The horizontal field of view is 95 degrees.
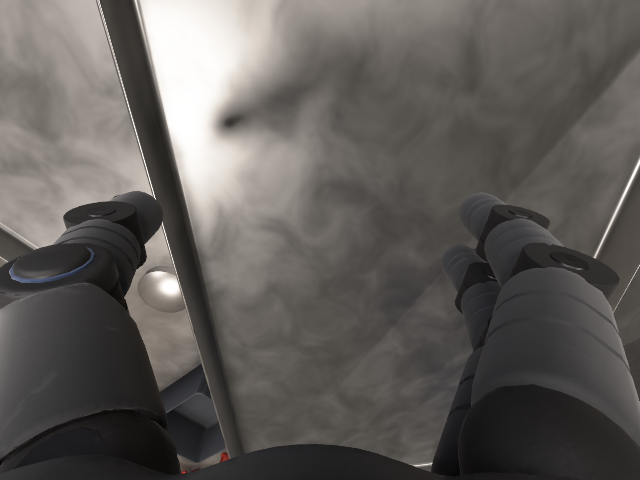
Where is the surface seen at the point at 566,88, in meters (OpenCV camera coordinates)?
(0.216, -0.133, 0.256)

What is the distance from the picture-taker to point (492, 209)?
0.12 m

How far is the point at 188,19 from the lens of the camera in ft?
0.69

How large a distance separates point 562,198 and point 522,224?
0.879 feet

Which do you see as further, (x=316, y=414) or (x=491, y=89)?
(x=316, y=414)

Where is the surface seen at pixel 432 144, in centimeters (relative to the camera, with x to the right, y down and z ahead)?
(10.2, -8.7, 26.7)

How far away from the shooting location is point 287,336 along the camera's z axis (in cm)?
35.4

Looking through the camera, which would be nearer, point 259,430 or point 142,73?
point 142,73

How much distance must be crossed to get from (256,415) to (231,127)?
1.258ft

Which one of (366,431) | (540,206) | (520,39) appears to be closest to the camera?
(520,39)

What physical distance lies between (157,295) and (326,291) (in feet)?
0.70

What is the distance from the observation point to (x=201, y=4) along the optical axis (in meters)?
0.21

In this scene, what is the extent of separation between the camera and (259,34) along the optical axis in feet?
0.71

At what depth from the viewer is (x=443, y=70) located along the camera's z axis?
0.24m

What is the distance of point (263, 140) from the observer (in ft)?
0.82

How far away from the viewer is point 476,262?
5.66 inches

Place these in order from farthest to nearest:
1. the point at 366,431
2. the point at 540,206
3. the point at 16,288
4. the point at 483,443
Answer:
the point at 366,431
the point at 540,206
the point at 16,288
the point at 483,443

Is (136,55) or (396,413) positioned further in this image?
(396,413)

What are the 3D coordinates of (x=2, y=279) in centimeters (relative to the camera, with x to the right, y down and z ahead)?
(-8.1, 1.0, 7.5)

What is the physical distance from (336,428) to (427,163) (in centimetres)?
40.7

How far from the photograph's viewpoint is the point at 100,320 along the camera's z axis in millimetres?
68

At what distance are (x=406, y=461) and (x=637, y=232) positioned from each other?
0.48 metres

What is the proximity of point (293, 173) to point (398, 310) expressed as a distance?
20.7 cm
